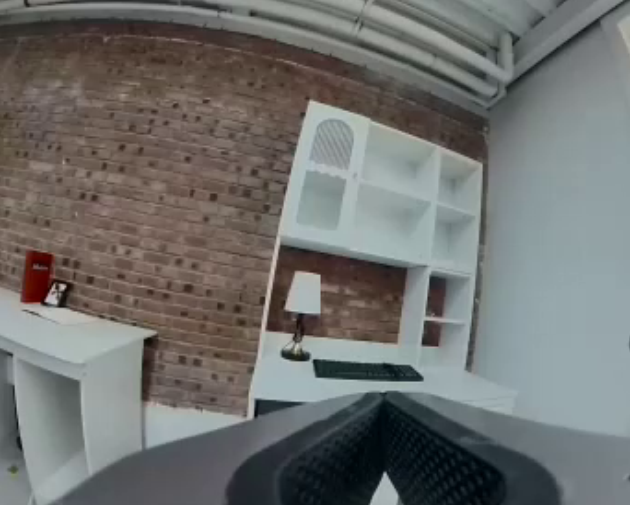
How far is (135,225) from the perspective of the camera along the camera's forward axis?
1.373 m

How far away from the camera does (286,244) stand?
1.396 meters

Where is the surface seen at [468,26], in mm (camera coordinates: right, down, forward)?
(940, -1546, 1375)

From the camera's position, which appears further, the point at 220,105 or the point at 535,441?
the point at 220,105

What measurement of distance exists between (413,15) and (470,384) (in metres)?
2.218

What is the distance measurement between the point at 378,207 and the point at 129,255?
1321 millimetres

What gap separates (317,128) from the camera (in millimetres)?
1227

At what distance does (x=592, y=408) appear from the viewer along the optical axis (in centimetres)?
73.7

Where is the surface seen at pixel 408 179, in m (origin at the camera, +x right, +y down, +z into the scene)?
(0.526, -0.429, 1.517)

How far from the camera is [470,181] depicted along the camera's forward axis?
141.3 centimetres

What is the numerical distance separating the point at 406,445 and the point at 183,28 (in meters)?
2.264

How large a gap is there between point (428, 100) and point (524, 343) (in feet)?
5.642

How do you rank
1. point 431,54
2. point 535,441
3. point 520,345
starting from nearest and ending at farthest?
point 535,441 → point 520,345 → point 431,54

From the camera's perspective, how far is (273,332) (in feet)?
4.403

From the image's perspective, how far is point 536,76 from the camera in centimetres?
130.1

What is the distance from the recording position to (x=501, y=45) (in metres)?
1.336

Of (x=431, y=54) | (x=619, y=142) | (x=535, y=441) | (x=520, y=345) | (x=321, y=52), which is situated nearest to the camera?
(x=535, y=441)

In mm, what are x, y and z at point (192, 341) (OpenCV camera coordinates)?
(-624, 438, 1359)

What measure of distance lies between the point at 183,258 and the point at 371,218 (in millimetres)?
990

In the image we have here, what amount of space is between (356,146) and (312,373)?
3.264ft

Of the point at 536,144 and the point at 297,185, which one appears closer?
the point at 297,185

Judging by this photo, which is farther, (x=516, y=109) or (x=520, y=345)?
(x=516, y=109)

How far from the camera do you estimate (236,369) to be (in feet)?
4.507
